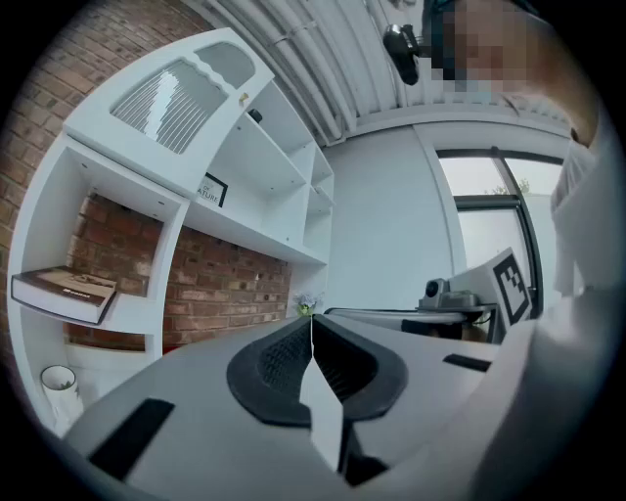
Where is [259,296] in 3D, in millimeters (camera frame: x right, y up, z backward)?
(-284, -270, -759)

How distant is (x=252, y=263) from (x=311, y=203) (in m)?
0.458

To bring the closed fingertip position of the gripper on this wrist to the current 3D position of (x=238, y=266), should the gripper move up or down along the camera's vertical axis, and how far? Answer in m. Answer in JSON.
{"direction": "down", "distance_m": 0.037}

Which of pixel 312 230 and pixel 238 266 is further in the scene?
pixel 312 230

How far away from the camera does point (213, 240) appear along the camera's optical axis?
0.553 meters

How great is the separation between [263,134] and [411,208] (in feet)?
3.496

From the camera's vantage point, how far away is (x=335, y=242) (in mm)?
1154

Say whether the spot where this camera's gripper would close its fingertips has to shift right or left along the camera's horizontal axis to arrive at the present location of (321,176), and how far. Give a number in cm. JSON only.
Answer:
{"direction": "right", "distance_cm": 5.9}

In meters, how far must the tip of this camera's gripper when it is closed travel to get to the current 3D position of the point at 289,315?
0.816

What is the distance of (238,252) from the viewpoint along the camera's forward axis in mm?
658

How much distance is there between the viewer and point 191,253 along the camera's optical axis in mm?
469

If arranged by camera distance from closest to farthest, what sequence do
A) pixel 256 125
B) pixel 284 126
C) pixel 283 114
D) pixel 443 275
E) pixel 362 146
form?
pixel 256 125 < pixel 283 114 < pixel 284 126 < pixel 443 275 < pixel 362 146

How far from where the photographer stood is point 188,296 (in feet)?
1.464

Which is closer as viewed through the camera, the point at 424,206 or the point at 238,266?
the point at 238,266

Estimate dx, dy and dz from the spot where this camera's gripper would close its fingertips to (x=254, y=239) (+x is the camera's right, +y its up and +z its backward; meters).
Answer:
(-0.200, 0.082, -0.369)

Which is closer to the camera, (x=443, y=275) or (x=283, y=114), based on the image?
(x=283, y=114)

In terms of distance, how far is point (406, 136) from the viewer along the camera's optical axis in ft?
3.674

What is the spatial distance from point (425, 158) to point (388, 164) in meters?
0.351

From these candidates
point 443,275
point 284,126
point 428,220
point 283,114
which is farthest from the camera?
point 428,220

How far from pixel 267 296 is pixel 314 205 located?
59.3 cm

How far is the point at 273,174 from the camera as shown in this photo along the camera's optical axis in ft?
1.974

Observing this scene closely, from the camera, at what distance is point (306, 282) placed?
0.841 m

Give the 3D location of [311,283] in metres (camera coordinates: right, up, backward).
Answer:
(-0.001, -0.204, -0.826)

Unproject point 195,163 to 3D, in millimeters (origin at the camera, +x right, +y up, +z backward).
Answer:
(-230, 166, -223)

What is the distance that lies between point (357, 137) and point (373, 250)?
4.255 ft

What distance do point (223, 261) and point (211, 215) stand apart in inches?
13.52

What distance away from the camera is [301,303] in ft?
2.329
